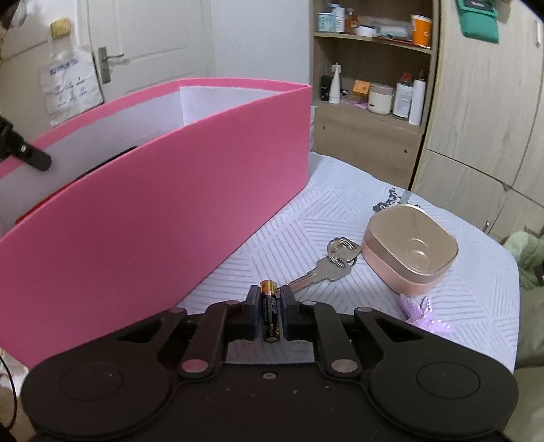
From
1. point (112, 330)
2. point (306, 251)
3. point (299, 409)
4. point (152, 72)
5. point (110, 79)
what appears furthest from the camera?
point (152, 72)

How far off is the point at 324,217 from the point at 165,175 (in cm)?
16.1

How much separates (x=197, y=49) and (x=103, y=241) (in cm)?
171.8

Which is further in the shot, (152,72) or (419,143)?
(152,72)

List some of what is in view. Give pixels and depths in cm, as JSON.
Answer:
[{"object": "pink box", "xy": [177, 190], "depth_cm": 12.8}, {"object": "key", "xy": [320, 272], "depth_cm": 18.7}, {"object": "lilac trinket", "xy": [425, 316], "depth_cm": 14.7}, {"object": "rose-gold dish", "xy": [410, 252], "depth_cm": 16.7}, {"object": "battery", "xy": [270, 315], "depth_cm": 11.9}]

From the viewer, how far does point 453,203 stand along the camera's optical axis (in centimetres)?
81.2

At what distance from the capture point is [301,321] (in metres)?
0.092

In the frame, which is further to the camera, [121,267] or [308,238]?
[308,238]

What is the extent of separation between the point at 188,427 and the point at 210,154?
0.430ft

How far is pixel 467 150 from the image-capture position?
66.4cm

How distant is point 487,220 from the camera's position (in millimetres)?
745

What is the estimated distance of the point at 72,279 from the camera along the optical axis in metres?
0.091

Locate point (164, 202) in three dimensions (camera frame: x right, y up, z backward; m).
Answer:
(-0.055, 0.018, -0.124)

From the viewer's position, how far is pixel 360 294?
17.4 cm

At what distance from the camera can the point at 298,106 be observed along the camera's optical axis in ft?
0.630

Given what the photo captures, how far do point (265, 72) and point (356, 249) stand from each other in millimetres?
1517

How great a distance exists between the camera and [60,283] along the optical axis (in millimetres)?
85

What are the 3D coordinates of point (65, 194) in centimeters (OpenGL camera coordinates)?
(-8.0, 1.7, -7.5)
